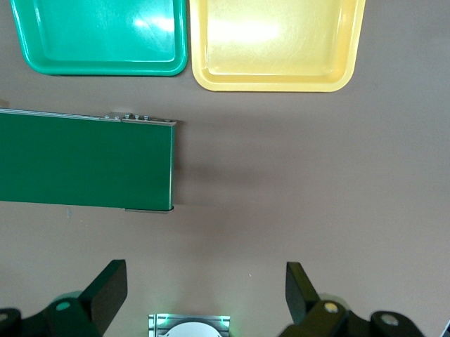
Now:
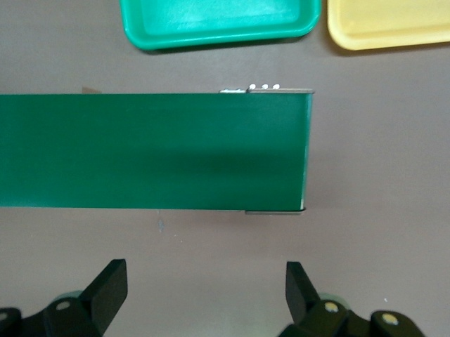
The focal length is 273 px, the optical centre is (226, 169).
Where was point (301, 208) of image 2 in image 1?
[169, 209]
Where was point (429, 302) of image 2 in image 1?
[280, 274]
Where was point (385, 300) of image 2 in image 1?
[250, 275]
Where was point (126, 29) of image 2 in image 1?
[25, 56]
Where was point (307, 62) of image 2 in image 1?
[183, 93]
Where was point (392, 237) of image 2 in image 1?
[253, 228]
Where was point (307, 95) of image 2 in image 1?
[170, 127]
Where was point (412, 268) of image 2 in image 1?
[268, 251]
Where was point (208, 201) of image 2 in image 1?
[95, 200]
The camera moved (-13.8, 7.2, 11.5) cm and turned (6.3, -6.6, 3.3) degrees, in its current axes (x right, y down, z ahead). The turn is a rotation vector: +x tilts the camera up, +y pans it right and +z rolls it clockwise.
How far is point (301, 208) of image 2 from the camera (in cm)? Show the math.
In image 1: (169, 209)
Lens distortion: small
With the camera's turn undone = (169, 209) rotated by (-6.3, 6.6, -3.3) degrees = (204, 242)
Parallax in x = 204 − 301 = -97 px
Pixels from centre = 204 − 226 = -22 px
Depth = (focal length × move right − pixels from centre × move ahead) ÷ parallax = (273 × (-13.8) − (-22) × 11.5) ÷ (-97) = (-3767.4 − (-253)) ÷ (-97) = -3514.4 ÷ (-97) = 36.2 cm
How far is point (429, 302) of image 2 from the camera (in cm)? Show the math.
In image 1: (280, 274)
Lens distortion: small
With the camera's turn undone = (280, 274) rotated by (-6.3, 6.6, -3.3) degrees = (325, 310)
Parallax in x = 325 − 429 = -104 px
Pixels from centre = 325 − 226 = 99 px
Depth = (focal length × move right − pixels from centre × move ahead) ÷ parallax = (273 × (-13.8) − 99 × 11.5) ÷ (-104) = (-3767.4 − 1138.5) ÷ (-104) = -4905.9 ÷ (-104) = 47.2 cm
